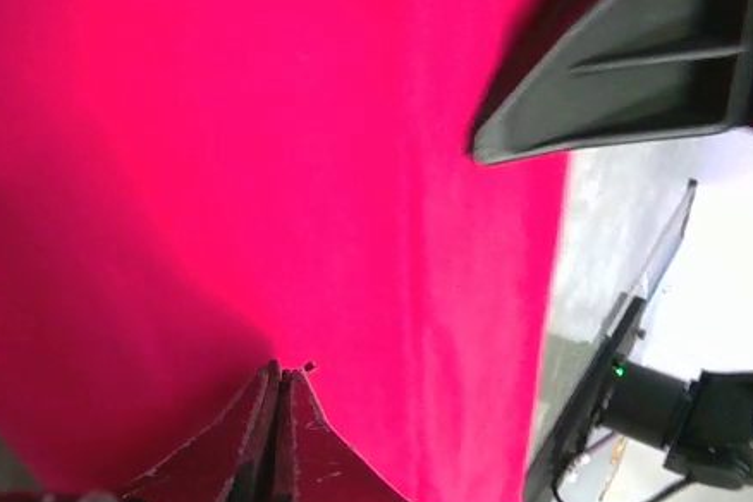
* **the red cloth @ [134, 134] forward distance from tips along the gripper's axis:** 0.7cm.
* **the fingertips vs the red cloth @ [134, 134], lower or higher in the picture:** Lower.
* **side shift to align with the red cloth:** Left by 2.2cm.
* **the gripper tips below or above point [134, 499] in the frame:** Above.
